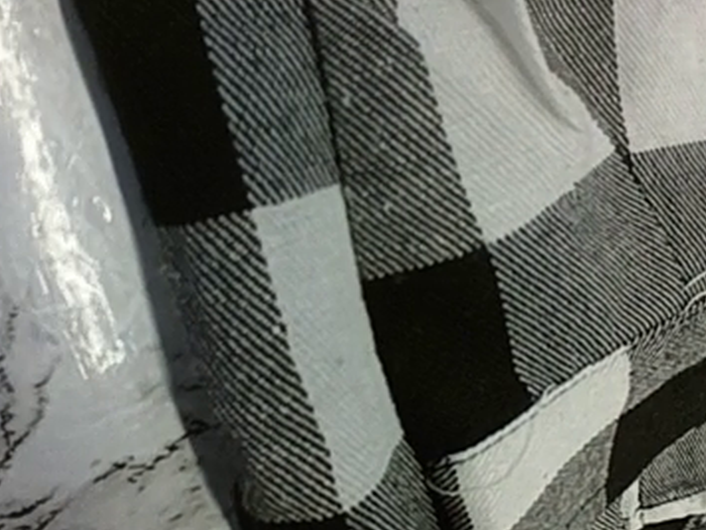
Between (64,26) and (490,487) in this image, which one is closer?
(64,26)

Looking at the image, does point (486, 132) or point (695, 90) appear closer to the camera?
point (486, 132)

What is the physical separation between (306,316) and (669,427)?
0.10m

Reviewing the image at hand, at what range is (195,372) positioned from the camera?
89 mm

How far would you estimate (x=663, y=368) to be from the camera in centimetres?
11.6

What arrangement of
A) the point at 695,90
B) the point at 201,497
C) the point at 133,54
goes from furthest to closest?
the point at 695,90, the point at 201,497, the point at 133,54

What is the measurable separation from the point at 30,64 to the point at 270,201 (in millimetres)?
35

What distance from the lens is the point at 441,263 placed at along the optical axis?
0.09 metres

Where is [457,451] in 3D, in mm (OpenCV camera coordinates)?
(15, 28, 96)

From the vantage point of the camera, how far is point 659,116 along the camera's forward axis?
112mm

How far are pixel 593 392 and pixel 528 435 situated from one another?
16mm

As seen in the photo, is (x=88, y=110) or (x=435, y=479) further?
(x=435, y=479)

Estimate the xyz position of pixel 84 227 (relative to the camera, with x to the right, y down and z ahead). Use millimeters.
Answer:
(-33, -5, 79)

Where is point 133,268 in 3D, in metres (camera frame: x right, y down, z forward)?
(-0.028, 0.001, 0.083)

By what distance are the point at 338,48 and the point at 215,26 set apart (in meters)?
0.01

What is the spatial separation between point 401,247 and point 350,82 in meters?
0.02

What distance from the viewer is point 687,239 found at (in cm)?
11.3

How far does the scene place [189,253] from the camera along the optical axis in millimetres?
72

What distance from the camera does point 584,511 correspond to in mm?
121

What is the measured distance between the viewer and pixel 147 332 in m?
0.08

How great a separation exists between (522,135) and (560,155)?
0.43 inches

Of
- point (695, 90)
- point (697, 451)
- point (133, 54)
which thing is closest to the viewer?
point (133, 54)

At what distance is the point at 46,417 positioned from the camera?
0.255ft
